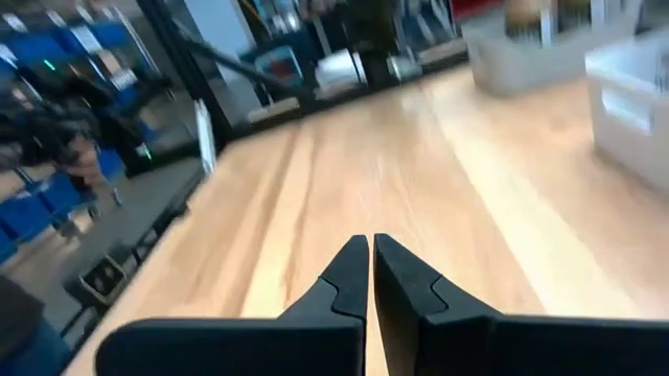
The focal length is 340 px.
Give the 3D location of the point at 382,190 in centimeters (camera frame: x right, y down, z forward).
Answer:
(5.3, 0.1, 39.2)

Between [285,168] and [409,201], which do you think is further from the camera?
[285,168]

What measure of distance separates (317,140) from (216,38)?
3752 mm

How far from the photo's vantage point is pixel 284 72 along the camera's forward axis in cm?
263.3

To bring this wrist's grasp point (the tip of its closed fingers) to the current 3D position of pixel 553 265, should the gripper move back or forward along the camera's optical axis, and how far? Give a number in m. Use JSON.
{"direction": "forward", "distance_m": 0.127}

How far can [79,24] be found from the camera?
122.67 inches

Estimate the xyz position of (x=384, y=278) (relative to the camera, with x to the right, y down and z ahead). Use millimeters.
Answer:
(12, 21, 82)

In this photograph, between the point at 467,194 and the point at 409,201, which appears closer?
the point at 467,194

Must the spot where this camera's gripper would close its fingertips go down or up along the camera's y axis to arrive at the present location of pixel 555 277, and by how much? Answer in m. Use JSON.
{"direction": "down", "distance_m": 0.041}

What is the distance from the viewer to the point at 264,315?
29.4cm

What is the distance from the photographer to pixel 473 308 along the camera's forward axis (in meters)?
0.06

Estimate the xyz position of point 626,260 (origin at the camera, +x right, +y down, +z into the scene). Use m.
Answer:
(0.191, 0.047, 0.220)

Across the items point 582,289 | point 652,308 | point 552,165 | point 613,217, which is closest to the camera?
point 652,308

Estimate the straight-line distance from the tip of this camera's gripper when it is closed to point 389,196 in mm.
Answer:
272

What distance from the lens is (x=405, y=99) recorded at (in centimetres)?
60.6

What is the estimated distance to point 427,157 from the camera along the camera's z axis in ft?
1.37

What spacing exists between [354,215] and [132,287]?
285mm

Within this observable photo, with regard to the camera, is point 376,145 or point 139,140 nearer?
point 376,145

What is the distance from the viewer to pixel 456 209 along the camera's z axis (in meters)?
0.32

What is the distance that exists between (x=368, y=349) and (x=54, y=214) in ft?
12.15

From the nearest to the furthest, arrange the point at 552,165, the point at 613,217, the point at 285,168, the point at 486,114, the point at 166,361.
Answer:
the point at 166,361, the point at 613,217, the point at 552,165, the point at 486,114, the point at 285,168

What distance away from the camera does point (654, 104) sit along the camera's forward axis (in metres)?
0.23

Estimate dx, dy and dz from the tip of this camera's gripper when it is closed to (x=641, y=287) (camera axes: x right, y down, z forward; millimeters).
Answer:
(174, 41, 94)

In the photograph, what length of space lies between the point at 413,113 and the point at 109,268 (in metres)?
0.47

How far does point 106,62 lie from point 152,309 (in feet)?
12.59

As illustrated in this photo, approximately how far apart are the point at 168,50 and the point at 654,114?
717mm

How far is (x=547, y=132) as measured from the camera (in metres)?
0.37
